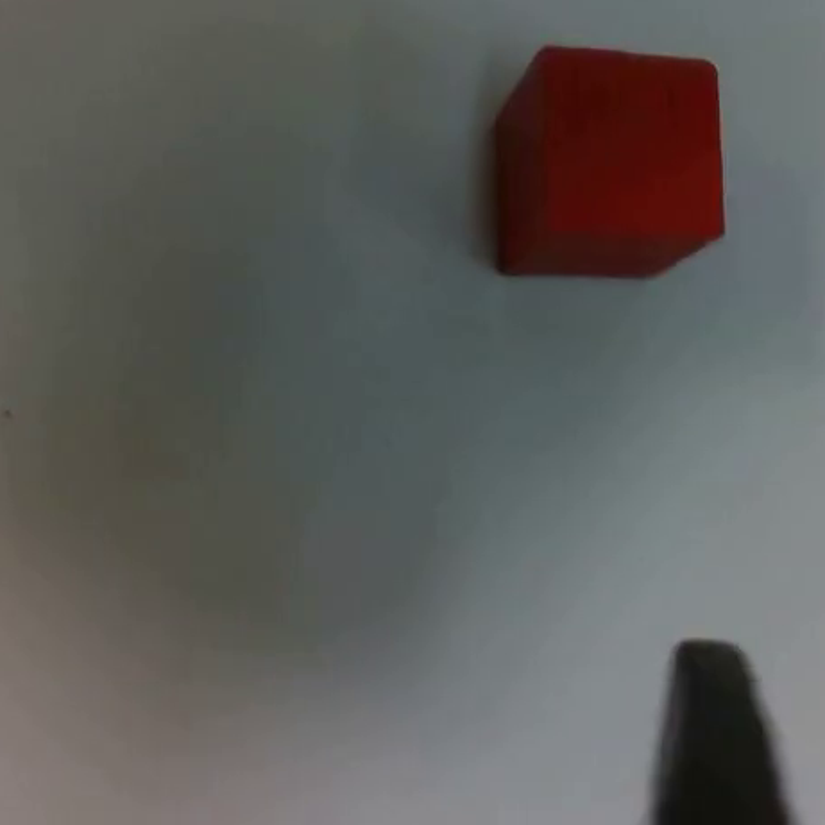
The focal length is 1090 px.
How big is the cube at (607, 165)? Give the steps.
True size ≈ 6.5 cm
Edge pixels: (607, 51), (607, 276)
Size in pixels = 276 - 51 = 225 px
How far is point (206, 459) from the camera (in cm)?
29.8
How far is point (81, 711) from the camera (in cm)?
28.2
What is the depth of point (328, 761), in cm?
29.8
